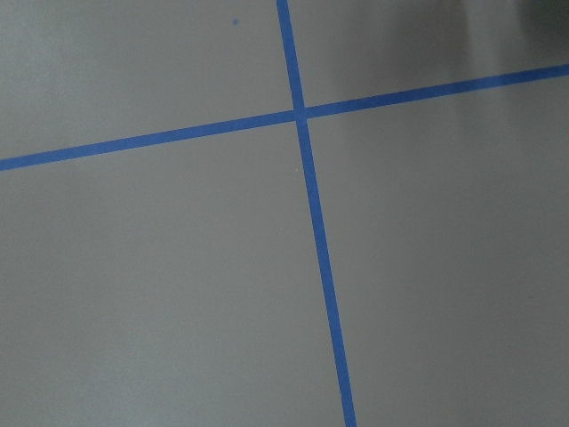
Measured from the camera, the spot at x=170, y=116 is 0.38 m away.
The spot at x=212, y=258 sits 0.38 m from the camera.
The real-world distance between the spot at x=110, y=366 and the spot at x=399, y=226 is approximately 0.30 m.
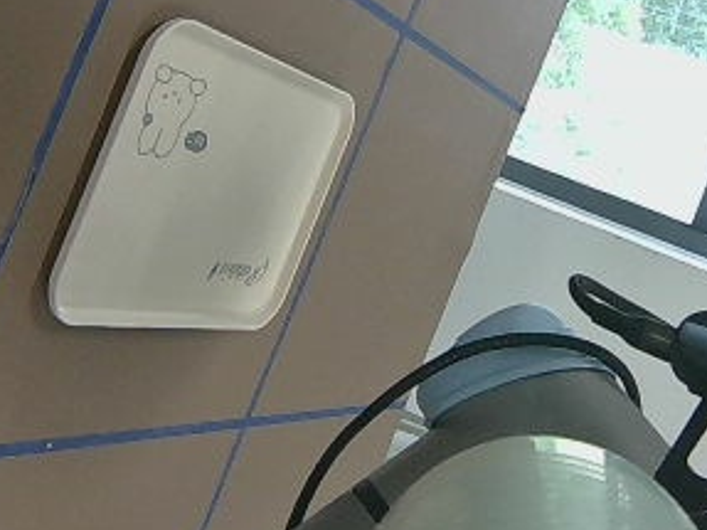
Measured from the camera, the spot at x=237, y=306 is 0.99 m away.
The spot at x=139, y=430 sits 0.94 m from the camera.
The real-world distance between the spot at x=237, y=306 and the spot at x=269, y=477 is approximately 0.26 m.
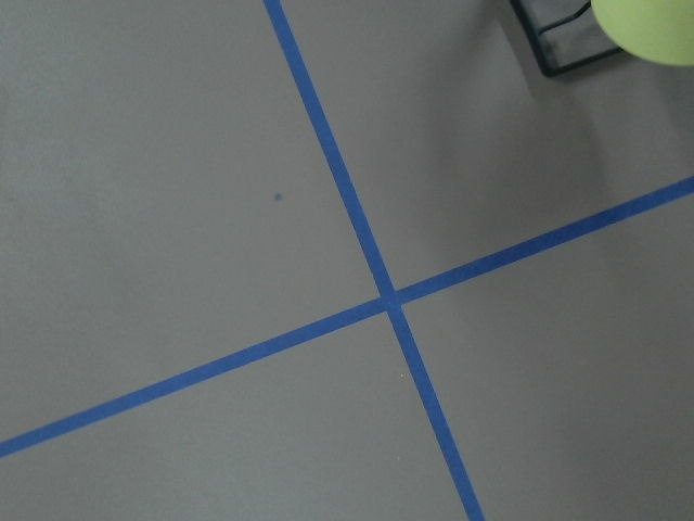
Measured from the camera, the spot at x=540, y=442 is 0.33 m away.
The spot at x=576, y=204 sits 0.33 m from the camera.
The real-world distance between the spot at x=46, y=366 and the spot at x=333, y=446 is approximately 0.21 m.
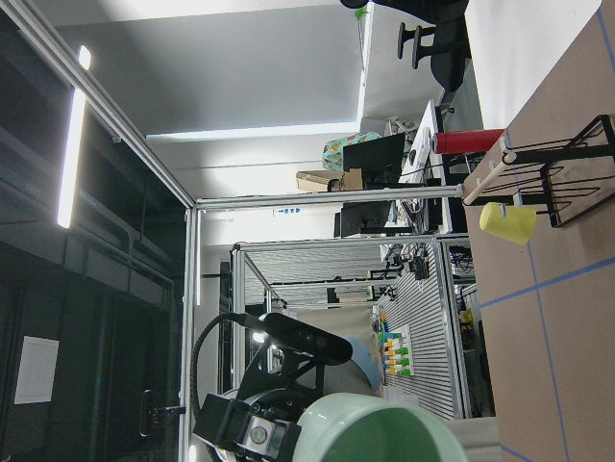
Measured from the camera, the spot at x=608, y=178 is 0.72 m away.
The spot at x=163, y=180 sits 1.26 m from the camera.
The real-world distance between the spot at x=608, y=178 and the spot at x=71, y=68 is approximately 0.96 m.
